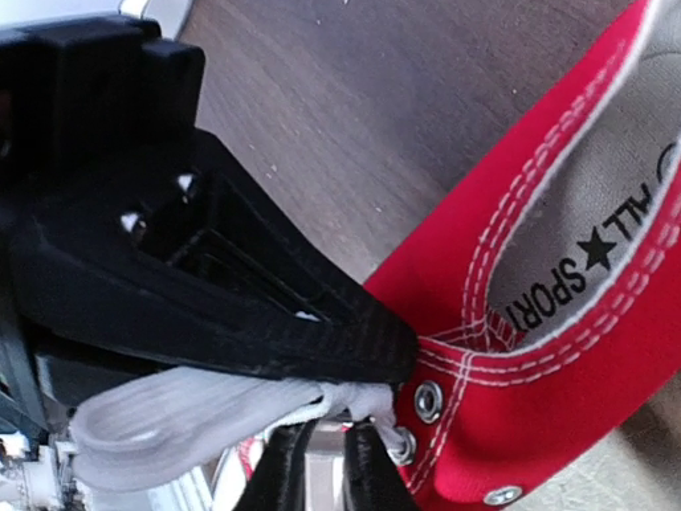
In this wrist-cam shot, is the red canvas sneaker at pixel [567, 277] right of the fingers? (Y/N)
Y

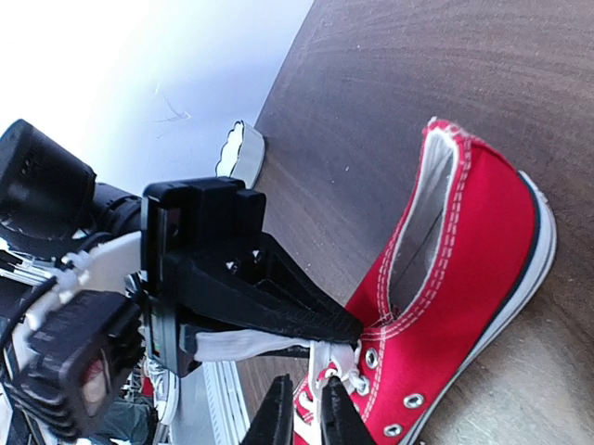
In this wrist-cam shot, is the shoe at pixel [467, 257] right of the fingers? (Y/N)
Y

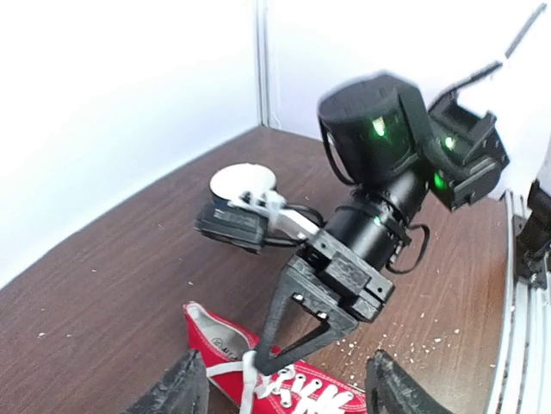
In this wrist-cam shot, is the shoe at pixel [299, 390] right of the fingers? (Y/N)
Y

